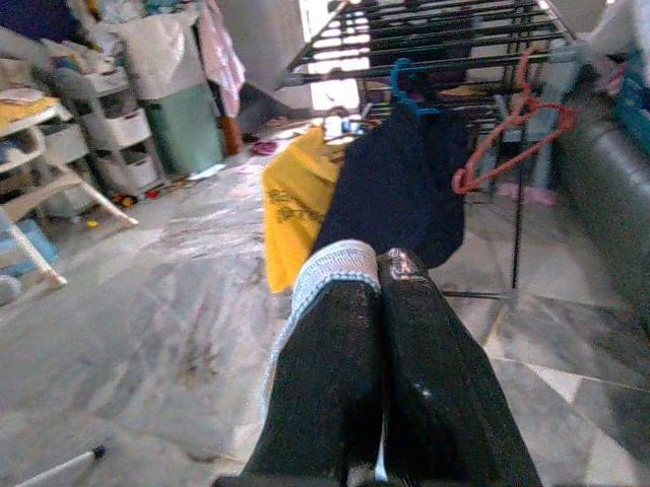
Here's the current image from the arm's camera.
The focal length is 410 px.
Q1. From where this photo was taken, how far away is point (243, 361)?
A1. 49.3in, roughly.

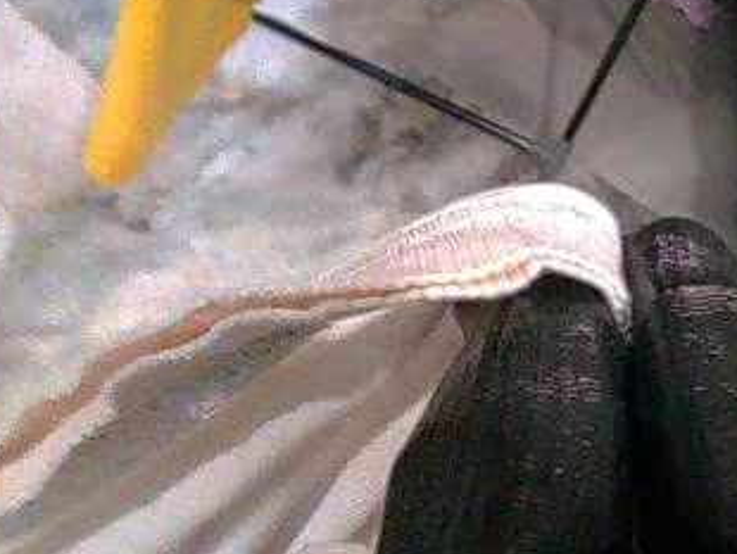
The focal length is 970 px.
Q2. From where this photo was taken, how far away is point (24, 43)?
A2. 44.8in, roughly.

